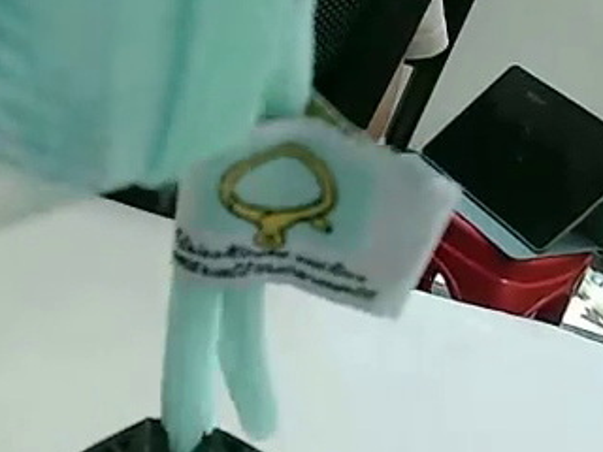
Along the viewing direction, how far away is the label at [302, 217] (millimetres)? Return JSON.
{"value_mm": 124}
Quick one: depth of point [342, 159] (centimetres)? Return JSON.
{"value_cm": 12.2}
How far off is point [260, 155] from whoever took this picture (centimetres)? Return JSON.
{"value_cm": 12.1}
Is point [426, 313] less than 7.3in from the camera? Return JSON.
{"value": false}
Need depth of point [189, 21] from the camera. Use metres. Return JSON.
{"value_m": 0.107}
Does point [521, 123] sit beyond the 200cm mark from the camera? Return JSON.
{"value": false}
